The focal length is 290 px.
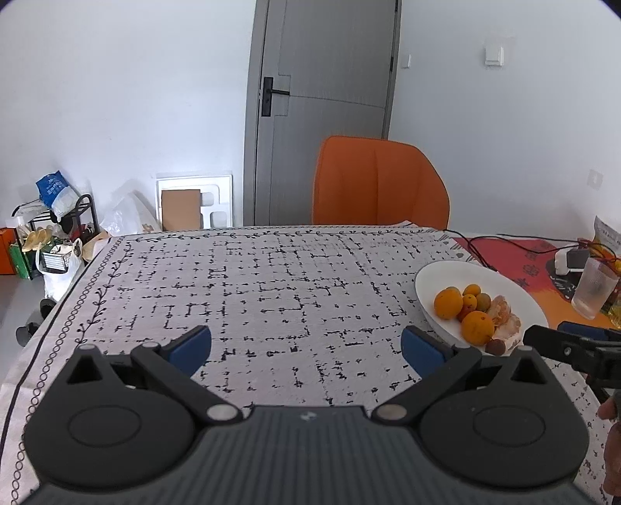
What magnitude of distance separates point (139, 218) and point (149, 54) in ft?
3.061

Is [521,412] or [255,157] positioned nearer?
[521,412]

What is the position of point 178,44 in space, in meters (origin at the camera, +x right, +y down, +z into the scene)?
(-0.705, -1.164, 1.118)

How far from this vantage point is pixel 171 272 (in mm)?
371

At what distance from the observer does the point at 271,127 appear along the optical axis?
1.489m

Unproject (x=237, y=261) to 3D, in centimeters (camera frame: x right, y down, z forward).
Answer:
(-10.3, 0.2, 41.3)

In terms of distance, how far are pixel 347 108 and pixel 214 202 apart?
95.9 cm

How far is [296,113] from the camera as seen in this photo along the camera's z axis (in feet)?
4.848

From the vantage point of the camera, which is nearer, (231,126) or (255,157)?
(231,126)

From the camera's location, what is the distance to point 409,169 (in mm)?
830

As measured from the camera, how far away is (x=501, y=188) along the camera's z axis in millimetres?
880

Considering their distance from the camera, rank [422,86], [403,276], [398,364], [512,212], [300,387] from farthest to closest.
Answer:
1. [422,86]
2. [512,212]
3. [403,276]
4. [398,364]
5. [300,387]

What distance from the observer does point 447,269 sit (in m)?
0.388

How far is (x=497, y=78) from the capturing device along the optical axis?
0.767 meters

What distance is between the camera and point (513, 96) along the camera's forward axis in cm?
72.4

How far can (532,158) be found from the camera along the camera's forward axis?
0.714 m

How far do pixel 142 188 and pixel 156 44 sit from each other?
86.2cm

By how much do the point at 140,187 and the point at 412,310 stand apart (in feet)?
5.455

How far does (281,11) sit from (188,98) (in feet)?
2.333

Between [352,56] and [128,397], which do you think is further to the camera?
[352,56]

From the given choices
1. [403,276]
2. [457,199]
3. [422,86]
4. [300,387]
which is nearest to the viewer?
[300,387]

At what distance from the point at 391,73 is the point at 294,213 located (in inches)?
42.61

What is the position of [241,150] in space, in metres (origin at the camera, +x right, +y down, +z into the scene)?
(-0.378, -0.617, 1.528)
